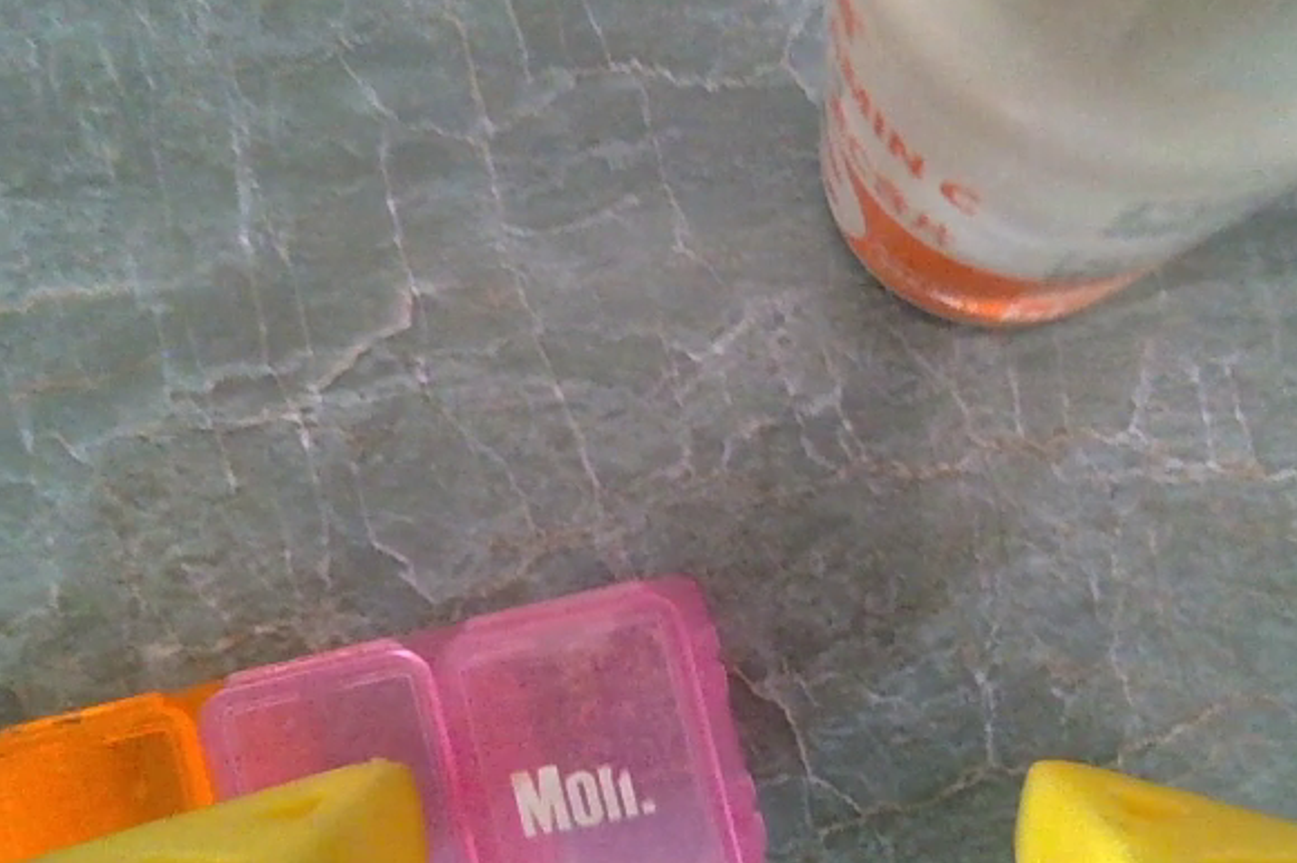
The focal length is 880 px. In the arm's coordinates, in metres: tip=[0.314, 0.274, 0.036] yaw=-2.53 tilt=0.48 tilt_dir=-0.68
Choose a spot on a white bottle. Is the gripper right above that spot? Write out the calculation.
White bottle: pixel (1052, 115)
Spot straight below the gripper: (719, 804)
Offset right in the image ~ 0.025 m
Offset up in the image ~ 0.055 m
Image right, in the arm's axes = (cos(yaw), sin(yaw)) = (cos(-2.53), sin(-2.53)) = (-0.819, -0.574)
Image up, in the arm's axes = (-sin(yaw), cos(yaw)) = (0.574, -0.819)
Move = offset right * image right + offset up * image up = 0.025 * (-0.819, -0.574) + 0.055 * (0.574, -0.819) = (0.011, -0.059) m
New position = tip + move = (0.314, 0.274) + (0.011, -0.059) = (0.325, 0.215) m
Length of the move = sqrt(0.011**2 + (-0.059)**2) = 0.060 m
Lined up (within 0.02 m)? 0.060 >= 0.02, so no
